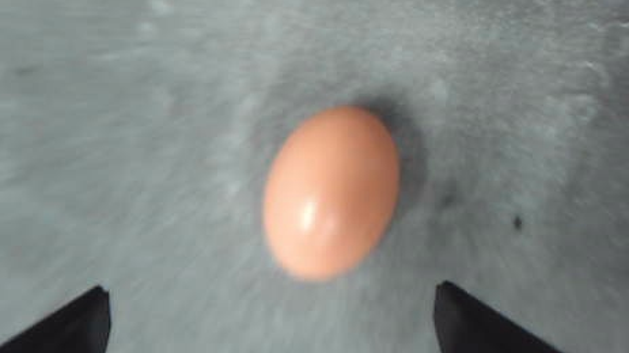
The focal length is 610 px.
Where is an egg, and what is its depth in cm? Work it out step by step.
Position in the image: (332, 192)
Endpoints: (331, 109), (331, 277)
Apparent span = 277 - 109 = 168 px
Real span: about 5.6 cm
Depth = focal length * real span / apparent span = 610 * 5.6 / 168 = 20.3 cm
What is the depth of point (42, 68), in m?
0.278
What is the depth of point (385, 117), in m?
0.232
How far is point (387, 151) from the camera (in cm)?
20.1
